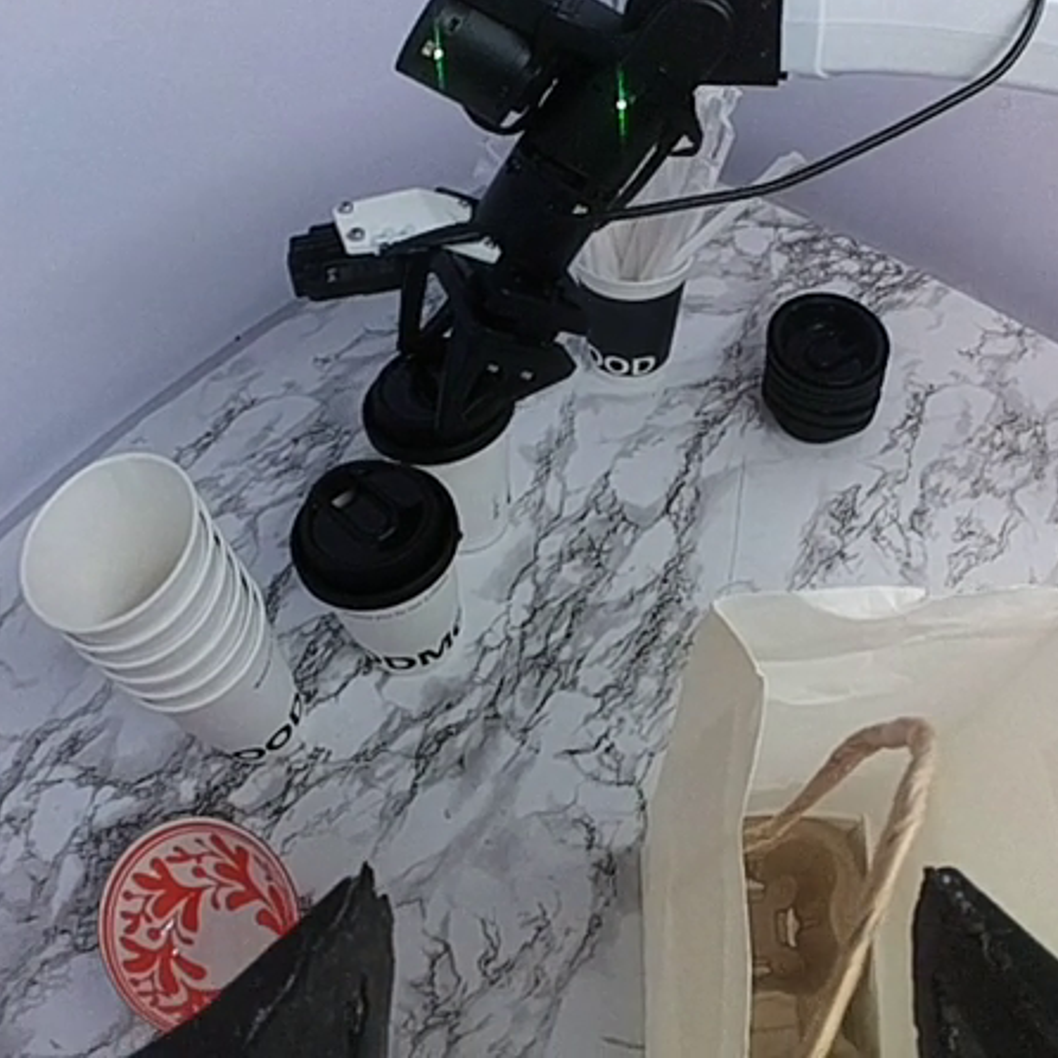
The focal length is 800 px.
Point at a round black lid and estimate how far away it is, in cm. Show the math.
Position in the image: (826, 340)
Edges: (768, 331), (888, 351)
Size in the image = √((888 - 768)² + (351 - 331)²) = 122 px
Physical size ≈ 8.8 cm
Depth = focal length · physical size / size in the image = 800 · 8.8 / 122 = 57.7 cm
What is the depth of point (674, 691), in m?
0.467
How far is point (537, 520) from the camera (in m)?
0.538
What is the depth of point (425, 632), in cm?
42.3
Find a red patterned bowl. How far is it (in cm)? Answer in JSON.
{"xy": [198, 897], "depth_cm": 35.0}
